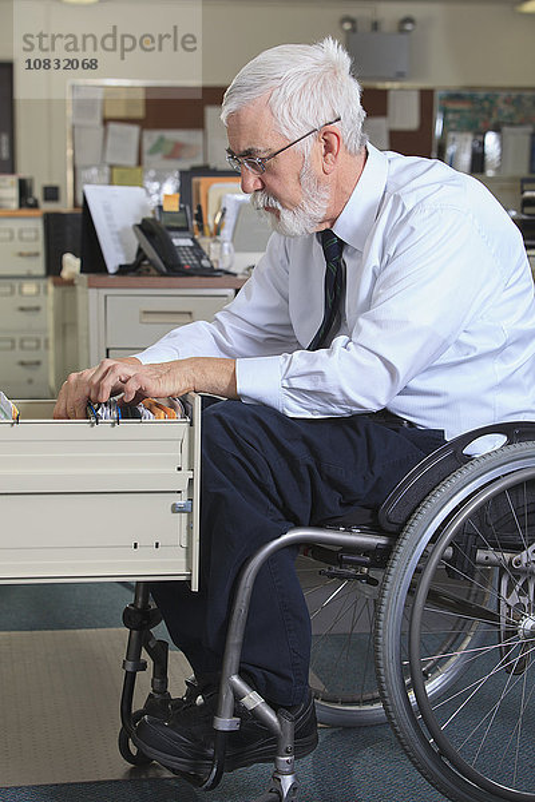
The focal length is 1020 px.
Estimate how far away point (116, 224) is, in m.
3.332
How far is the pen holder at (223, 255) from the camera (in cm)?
343.2
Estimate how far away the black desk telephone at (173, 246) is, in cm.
316.0
